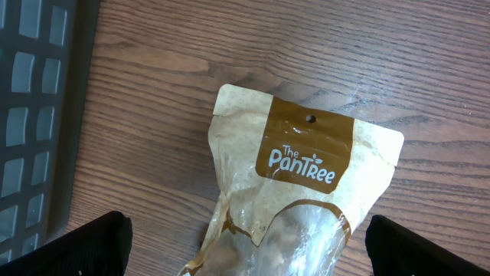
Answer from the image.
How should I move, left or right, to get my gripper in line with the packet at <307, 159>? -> Right.
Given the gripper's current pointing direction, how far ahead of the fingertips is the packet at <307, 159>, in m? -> 0.088 metres.
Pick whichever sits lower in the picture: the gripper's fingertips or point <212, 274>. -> Point <212, 274>.
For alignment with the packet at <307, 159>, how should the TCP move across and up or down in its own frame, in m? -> Right: 0.046 metres; down: 0.023 metres.
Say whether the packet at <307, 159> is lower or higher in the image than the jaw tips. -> Higher.
